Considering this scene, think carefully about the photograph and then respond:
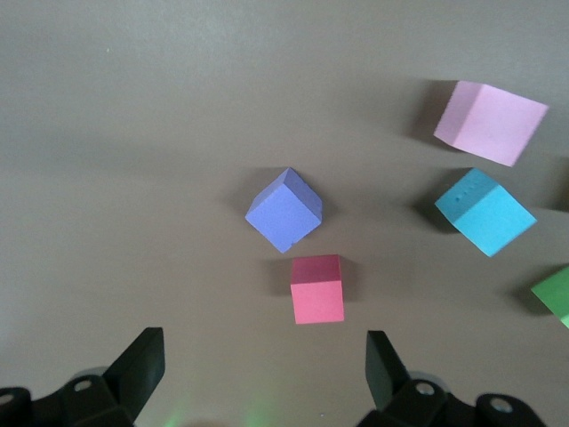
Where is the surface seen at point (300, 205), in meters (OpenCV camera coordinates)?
(0.014, -0.013, 0.359)

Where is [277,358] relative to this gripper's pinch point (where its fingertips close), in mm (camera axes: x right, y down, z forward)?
(-4, 157, 368)

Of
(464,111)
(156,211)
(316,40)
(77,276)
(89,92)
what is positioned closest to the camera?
(464,111)

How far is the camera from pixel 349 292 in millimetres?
473

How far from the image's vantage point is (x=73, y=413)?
0.091m

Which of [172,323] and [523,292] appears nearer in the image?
[523,292]

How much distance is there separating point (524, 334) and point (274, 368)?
0.367 m

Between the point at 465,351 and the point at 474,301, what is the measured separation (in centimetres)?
9.2

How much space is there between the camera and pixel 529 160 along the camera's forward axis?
15.16 inches

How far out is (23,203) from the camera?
0.448 metres

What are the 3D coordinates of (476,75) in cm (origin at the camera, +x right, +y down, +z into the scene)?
(19.5, -14.7, 35.3)

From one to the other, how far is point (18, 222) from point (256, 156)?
34.2cm

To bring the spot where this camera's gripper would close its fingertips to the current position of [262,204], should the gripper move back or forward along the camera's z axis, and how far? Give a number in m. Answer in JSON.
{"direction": "forward", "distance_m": 0.198}

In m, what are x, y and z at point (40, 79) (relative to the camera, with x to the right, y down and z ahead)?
(-0.276, -0.154, 0.382)

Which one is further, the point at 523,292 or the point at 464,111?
the point at 523,292

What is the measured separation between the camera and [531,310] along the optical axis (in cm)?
46.6

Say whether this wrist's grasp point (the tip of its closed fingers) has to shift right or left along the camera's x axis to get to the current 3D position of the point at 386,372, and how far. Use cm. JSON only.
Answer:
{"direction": "right", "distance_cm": 4.4}

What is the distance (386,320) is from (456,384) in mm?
171

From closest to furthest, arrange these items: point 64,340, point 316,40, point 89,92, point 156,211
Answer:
point 316,40
point 89,92
point 156,211
point 64,340

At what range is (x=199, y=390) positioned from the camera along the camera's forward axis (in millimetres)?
573

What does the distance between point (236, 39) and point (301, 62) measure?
0.232 feet

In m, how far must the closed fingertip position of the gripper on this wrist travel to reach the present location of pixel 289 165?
0.271

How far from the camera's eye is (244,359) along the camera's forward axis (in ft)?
1.764

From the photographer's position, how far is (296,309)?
0.416 m

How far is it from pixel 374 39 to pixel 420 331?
387 millimetres

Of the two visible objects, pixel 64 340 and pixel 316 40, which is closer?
pixel 316 40

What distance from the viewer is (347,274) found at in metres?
0.461
